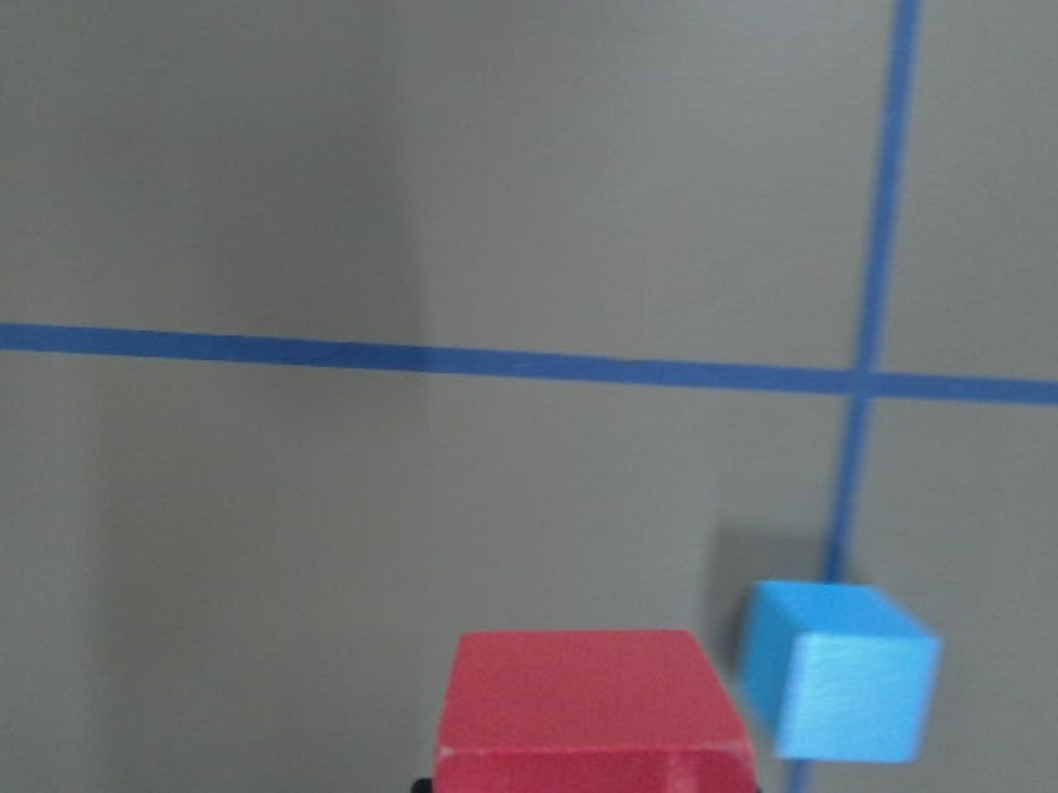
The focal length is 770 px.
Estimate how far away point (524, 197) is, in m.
0.260
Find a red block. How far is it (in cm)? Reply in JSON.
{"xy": [538, 719], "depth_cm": 12.7}
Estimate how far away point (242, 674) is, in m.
0.283
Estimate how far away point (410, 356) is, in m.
0.266
